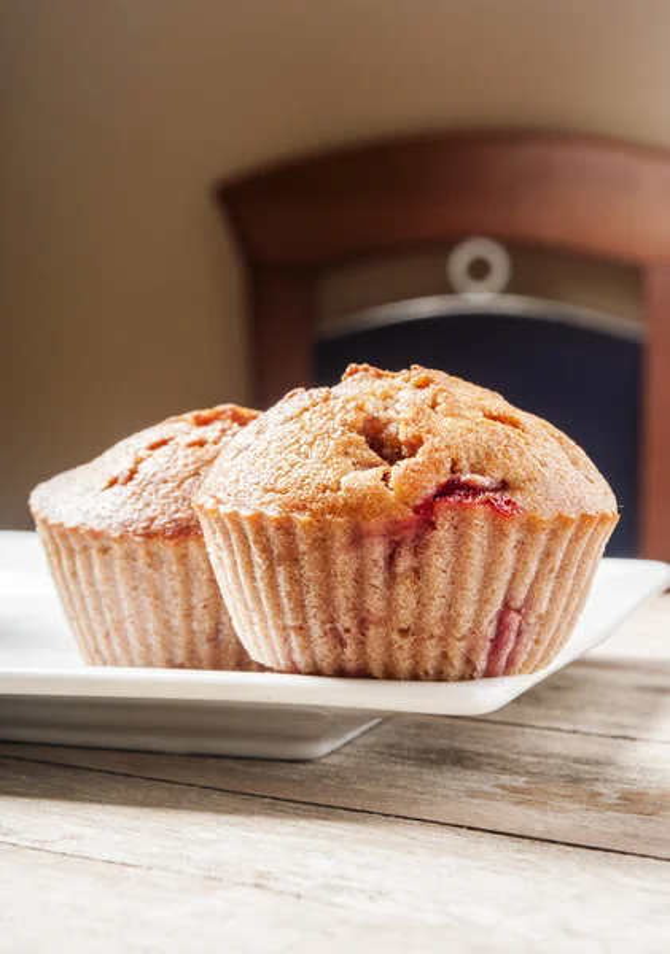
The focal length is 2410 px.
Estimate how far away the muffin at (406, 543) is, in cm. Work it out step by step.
Edges: (198, 522), (617, 522)
True size: about 6.5 cm
Size in the image = 617 - 198 = 419 px
Distance from the camera = focal length * true size / size in the image = 2410 * 6.5 / 419 = 37.4 cm
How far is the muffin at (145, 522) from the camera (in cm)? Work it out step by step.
Edges: (171, 416), (171, 669)
True size: about 4.4 cm
Size in the image = 669 - 416 = 253 px
Distance from the camera = focal length * true size / size in the image = 2410 * 4.4 / 253 = 41.9 cm
